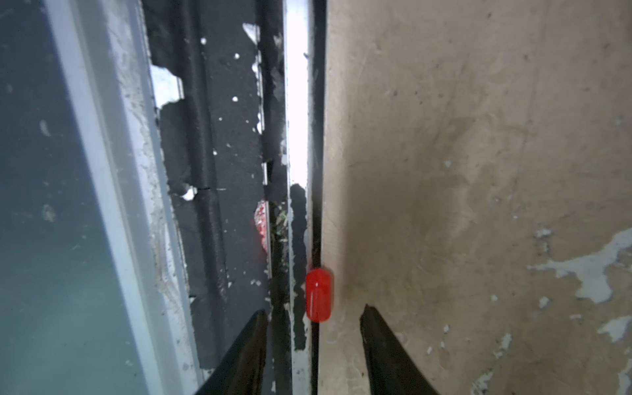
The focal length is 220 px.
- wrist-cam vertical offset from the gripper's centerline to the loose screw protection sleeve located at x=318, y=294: up 5 mm
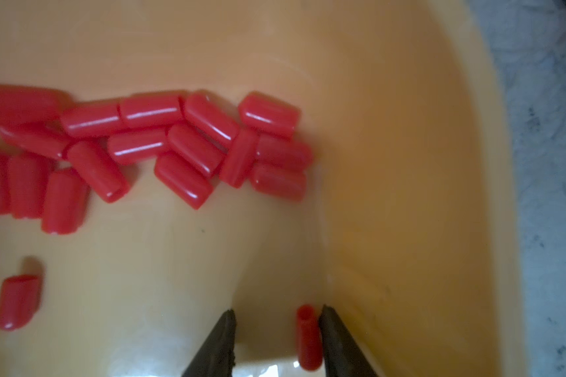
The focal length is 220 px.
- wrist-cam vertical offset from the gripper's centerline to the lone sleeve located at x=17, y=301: up 20 mm
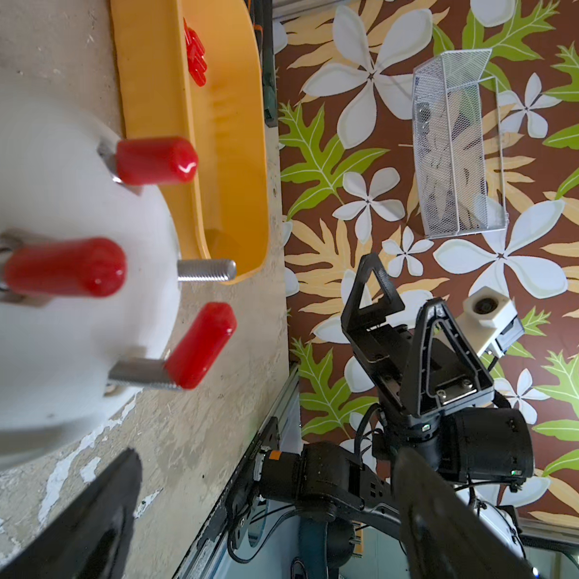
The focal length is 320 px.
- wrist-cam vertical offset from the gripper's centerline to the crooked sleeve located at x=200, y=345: up 32 mm
